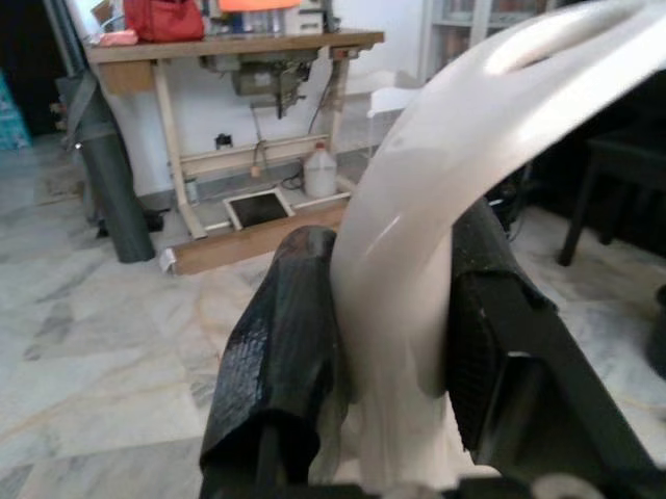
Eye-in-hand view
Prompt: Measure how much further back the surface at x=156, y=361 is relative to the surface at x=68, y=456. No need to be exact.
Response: Around 21 centimeters

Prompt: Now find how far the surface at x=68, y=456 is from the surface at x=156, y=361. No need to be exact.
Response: Around 27 centimeters

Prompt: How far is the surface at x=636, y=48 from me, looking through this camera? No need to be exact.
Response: Around 7 centimeters

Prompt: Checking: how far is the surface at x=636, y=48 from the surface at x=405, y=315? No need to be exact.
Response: Around 6 centimeters

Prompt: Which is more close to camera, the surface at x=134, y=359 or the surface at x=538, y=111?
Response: The surface at x=538, y=111

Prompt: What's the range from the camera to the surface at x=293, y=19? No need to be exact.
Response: Around 147 centimeters

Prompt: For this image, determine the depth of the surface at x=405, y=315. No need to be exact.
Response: Around 7 centimeters

